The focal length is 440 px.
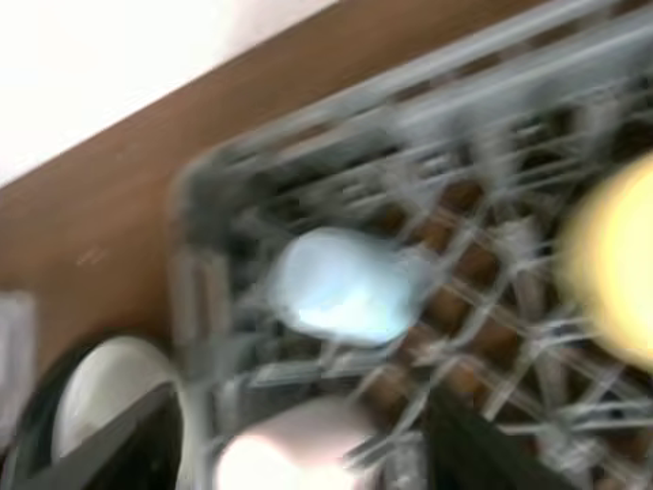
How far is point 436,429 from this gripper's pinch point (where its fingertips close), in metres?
0.029

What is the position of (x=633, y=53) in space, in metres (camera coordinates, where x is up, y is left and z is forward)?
(0.112, -0.179, 0.270)

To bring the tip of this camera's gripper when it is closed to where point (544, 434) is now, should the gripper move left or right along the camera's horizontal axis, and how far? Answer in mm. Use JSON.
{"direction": "right", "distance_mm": 141}

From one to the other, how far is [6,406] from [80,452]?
2.068 feet

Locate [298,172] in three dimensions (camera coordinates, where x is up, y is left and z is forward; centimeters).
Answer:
(6.2, 2.5, 37.8)

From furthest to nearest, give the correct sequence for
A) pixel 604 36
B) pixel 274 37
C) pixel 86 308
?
pixel 86 308, pixel 274 37, pixel 604 36

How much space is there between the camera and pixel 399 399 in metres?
0.325

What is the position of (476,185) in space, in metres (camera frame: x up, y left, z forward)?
(0.043, -0.109, 0.330)

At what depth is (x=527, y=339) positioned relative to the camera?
0.298 meters

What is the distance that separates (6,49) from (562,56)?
0.532 meters

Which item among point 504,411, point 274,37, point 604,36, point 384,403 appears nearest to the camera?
point 604,36

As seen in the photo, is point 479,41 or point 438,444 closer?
point 438,444

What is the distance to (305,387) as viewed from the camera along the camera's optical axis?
0.349 metres

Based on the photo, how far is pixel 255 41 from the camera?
1.566 ft

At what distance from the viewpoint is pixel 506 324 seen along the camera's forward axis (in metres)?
0.306

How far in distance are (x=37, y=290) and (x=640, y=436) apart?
65.6cm

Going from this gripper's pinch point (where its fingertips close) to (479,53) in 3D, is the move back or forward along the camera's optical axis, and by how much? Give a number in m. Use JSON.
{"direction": "forward", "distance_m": 0.169}

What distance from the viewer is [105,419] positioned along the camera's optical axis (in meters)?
0.456

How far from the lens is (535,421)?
0.284 m

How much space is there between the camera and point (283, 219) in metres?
0.381

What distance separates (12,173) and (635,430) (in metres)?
0.818

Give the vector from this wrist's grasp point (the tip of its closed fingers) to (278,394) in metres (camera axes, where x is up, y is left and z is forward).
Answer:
(-0.081, 0.031, 0.245)

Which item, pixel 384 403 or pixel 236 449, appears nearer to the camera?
pixel 236 449

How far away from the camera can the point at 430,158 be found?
0.345 meters

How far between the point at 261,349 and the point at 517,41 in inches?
10.50

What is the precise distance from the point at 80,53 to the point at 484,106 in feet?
1.412

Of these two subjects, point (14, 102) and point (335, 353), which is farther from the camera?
point (14, 102)
